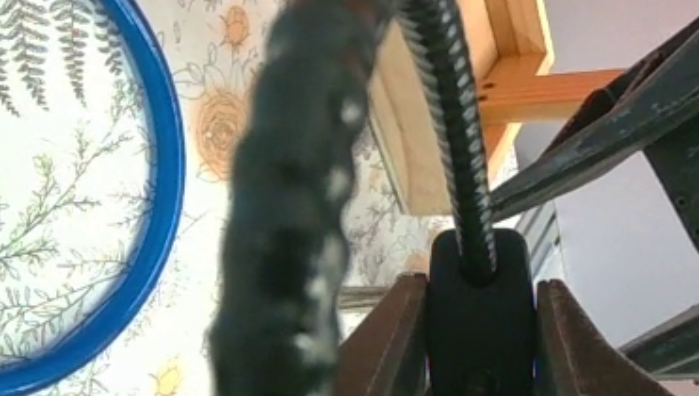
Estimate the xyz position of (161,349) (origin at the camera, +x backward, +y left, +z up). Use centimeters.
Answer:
(-37.9, 8.1, -6.7)

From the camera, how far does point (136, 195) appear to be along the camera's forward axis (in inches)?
14.51

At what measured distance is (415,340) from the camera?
120mm

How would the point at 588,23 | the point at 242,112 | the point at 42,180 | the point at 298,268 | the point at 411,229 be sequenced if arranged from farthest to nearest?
the point at 588,23 → the point at 411,229 → the point at 242,112 → the point at 42,180 → the point at 298,268

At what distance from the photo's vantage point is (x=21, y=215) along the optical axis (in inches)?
12.66

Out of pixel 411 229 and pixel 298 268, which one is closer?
pixel 298 268

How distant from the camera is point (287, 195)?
0.183 feet

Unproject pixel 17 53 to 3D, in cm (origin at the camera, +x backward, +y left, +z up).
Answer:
(-32.1, 11.9, 5.3)

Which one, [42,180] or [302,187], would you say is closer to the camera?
[302,187]

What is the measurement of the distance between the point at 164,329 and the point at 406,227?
231mm

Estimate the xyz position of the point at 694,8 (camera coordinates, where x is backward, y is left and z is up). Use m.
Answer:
(-0.693, -0.313, 0.173)

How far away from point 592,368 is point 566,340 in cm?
1.1

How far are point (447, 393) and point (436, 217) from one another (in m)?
0.490

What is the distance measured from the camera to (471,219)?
0.117 m

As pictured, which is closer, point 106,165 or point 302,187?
point 302,187

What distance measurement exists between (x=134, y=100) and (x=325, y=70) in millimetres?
323

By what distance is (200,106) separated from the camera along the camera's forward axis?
40.2 cm

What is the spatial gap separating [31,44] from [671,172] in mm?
238

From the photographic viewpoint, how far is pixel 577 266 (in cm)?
88.9

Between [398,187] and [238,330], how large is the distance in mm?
505

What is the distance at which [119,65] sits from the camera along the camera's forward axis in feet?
1.185

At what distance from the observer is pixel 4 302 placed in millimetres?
316

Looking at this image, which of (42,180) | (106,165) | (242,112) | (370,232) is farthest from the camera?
(370,232)
